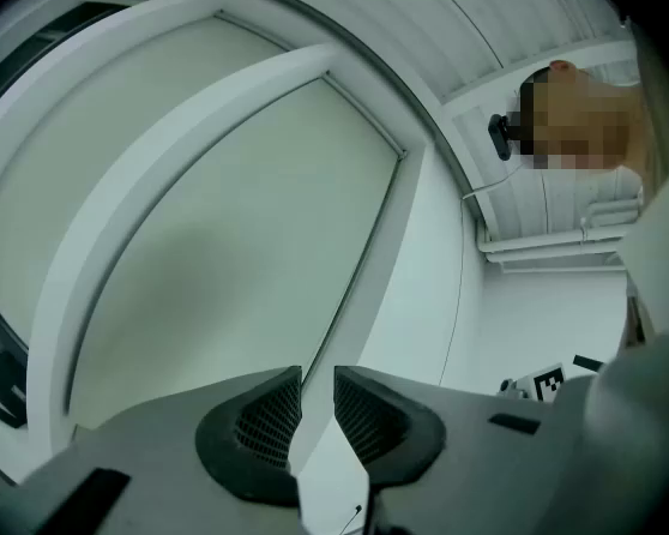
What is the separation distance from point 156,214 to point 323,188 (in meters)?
0.60

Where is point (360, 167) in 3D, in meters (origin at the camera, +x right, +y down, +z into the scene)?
(0.142, -0.535, 0.908)

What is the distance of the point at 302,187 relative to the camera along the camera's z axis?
0.67 m

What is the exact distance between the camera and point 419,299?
757 millimetres

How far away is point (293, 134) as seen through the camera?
0.68m

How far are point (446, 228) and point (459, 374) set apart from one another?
1.07 m

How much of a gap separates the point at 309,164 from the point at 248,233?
40.9 cm

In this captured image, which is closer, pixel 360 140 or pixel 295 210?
pixel 295 210

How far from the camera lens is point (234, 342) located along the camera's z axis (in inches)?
18.18

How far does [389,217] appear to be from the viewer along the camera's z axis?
2.870 ft

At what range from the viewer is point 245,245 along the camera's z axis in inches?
20.30

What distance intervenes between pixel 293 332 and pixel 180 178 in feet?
2.02

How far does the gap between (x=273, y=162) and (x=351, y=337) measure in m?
0.70

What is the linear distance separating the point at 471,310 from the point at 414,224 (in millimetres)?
991

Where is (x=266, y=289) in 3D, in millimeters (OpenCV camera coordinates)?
(-213, 69, 543)

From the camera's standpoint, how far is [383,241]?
0.80m

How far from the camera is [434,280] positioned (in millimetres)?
859

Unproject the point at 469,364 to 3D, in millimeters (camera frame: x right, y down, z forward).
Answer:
(1153, 788, 1226)

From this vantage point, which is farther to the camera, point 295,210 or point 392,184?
point 392,184

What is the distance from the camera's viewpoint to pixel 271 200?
0.59 metres

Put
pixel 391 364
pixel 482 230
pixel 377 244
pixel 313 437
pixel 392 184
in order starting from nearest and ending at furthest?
pixel 313 437 → pixel 391 364 → pixel 377 244 → pixel 392 184 → pixel 482 230

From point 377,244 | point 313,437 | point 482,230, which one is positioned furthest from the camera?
point 482,230

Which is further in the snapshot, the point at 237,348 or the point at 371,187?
the point at 371,187
